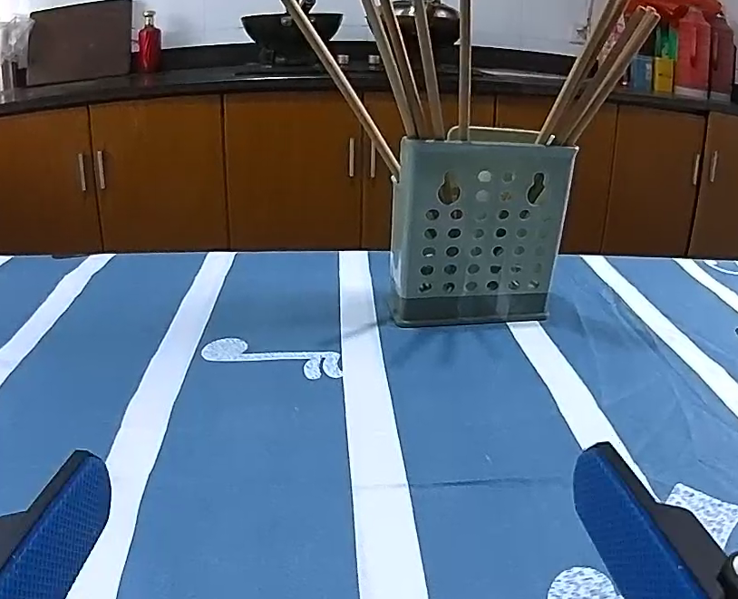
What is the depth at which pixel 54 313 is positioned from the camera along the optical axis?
1.364ft

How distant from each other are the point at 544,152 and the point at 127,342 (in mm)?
332

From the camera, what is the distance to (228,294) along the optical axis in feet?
1.523

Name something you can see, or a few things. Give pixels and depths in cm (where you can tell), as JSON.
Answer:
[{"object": "blue striped tablecloth", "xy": [255, 483], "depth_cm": 26.6}, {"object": "pale green perforated utensil holder", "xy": [474, 231], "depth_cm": 40.4}, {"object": "dark kitchen counter", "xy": [182, 89], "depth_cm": 135.1}, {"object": "wok", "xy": [286, 31]}]

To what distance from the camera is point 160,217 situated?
148.6cm

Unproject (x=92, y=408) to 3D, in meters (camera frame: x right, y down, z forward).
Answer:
(-0.168, 0.067, 0.309)

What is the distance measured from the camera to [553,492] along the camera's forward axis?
10.38 inches

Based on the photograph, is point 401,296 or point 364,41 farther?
point 364,41

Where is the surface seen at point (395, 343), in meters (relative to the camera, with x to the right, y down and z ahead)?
(0.019, 0.032, 0.400)

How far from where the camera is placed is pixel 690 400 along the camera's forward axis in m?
0.335

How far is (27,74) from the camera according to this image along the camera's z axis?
1.655 m

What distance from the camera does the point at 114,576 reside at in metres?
0.201

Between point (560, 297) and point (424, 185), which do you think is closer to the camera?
point (424, 185)

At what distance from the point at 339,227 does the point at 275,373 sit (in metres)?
1.243

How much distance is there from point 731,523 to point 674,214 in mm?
1747

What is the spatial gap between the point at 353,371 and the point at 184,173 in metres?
1.247

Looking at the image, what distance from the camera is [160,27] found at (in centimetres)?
174.6

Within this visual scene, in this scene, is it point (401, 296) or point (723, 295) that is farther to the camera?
point (723, 295)
